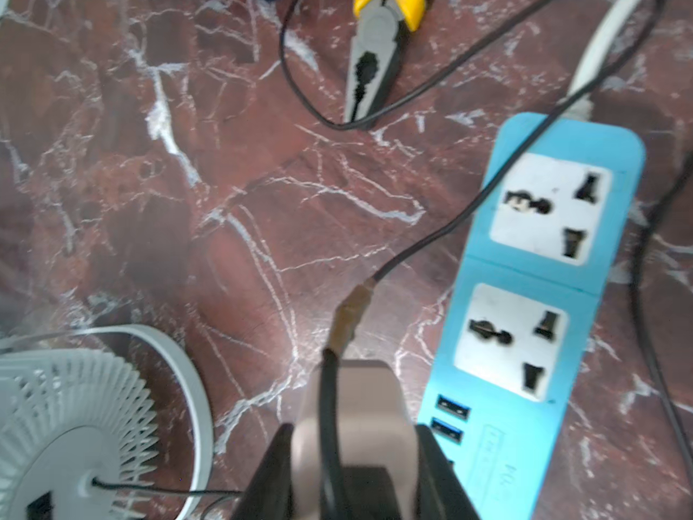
Taking 30 cm as the threshold, is the strip seen at 589,285 beyond it from the camera?
Answer:
no
When you look at this picture and think about how far things are from the camera, which would you say is nearer, the surface at 522,322 or the surface at 48,139?
Answer:
Of the surface at 522,322 and the surface at 48,139, nearest the camera position is the surface at 522,322.
Work out how far the surface at 168,439 is from the camera's viewpoint.
Answer:
Looking through the camera, the surface at 168,439 is about 25.4 cm away.
i need the depth for the surface at 423,376
Answer:
Along the camera's viewing axis, the surface at 423,376 is 18.5 cm out.
Between the surface at 522,322 and the strip seen at 589,285, how far is it?
Answer:
Measured in 3D, the distance from the strip seen at 589,285 to the surface at 522,322 is 2.6 cm.
